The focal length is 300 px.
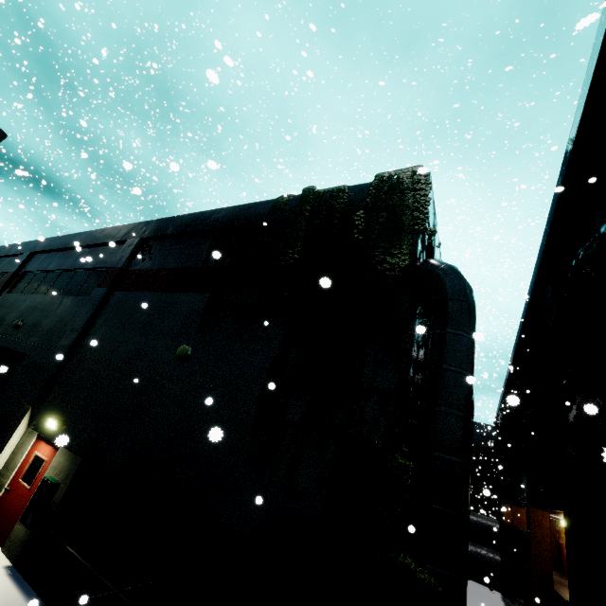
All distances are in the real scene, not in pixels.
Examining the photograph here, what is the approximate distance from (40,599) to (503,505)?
136 feet

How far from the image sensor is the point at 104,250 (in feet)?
45.9

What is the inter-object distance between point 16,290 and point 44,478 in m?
13.9

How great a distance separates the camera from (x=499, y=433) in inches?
1752

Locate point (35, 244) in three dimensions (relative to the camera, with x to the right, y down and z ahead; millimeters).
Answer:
(-16208, -3528, 18359)

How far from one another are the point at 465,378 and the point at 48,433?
11.4m

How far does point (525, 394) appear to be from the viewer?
1269cm

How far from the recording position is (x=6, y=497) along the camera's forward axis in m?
8.38

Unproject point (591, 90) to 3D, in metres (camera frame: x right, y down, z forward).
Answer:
(7.95, -5.86, 8.36)

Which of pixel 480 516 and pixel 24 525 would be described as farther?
pixel 480 516

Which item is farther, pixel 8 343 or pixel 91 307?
pixel 8 343

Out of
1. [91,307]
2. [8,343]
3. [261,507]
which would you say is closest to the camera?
[261,507]

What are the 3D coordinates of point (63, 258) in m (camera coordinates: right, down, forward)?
(-12.38, -2.28, 15.69)

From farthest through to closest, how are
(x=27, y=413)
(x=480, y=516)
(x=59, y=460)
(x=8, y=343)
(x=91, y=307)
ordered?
(x=480, y=516)
(x=8, y=343)
(x=91, y=307)
(x=27, y=413)
(x=59, y=460)

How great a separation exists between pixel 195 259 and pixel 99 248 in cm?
730

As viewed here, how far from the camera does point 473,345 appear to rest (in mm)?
6551

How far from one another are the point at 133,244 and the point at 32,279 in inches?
347

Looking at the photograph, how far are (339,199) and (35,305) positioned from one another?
15076 millimetres

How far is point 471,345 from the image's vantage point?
642 cm

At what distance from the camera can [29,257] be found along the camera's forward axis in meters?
18.0

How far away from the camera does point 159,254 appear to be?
38.0ft

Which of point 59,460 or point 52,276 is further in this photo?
point 52,276

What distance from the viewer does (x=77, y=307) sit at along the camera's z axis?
1228cm
